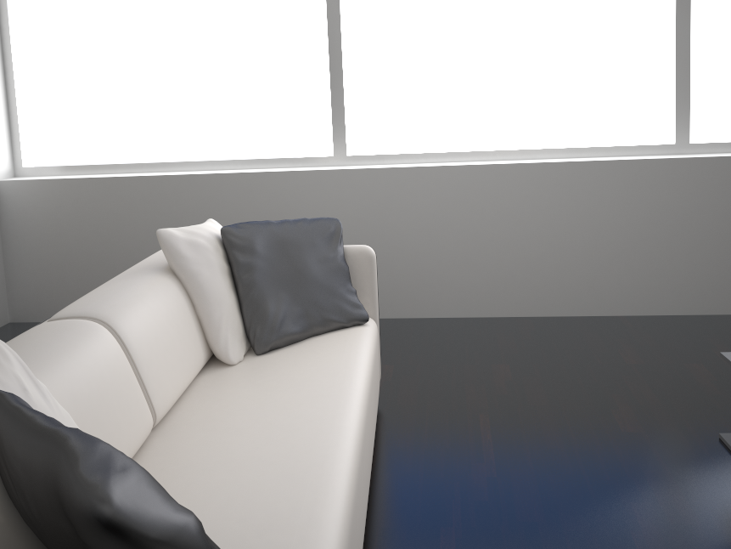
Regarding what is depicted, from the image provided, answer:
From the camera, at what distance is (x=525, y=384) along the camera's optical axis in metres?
3.31

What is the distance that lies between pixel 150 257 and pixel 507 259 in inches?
83.6

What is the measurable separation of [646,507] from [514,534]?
0.43 metres

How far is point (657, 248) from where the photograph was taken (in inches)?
162

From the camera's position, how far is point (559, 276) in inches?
165

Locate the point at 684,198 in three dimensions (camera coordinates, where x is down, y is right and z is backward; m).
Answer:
(-0.41, 1.73, -4.03)

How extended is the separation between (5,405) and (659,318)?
3.65 m

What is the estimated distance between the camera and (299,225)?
296 centimetres

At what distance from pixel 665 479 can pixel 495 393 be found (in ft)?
2.81

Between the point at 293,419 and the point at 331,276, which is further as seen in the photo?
the point at 331,276

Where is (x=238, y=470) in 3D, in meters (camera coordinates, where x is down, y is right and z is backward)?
(0.47, -0.30, -1.86)

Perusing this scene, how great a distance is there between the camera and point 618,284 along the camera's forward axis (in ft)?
13.7

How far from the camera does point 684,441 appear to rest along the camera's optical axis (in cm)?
274

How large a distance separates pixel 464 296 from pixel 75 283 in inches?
91.3

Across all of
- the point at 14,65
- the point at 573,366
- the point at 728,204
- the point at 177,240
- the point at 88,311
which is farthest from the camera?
the point at 14,65

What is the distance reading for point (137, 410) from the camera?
78.8 inches

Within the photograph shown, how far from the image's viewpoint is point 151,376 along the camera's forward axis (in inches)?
84.5

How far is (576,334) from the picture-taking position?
394cm

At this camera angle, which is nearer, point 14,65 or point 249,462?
point 249,462

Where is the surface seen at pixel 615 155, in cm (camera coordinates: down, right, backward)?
(-68, 142, -421)

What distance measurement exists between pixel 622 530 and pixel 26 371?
5.46 feet

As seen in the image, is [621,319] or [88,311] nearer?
[88,311]

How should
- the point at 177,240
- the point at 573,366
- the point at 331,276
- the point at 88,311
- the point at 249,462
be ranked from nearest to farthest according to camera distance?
1. the point at 249,462
2. the point at 88,311
3. the point at 177,240
4. the point at 331,276
5. the point at 573,366
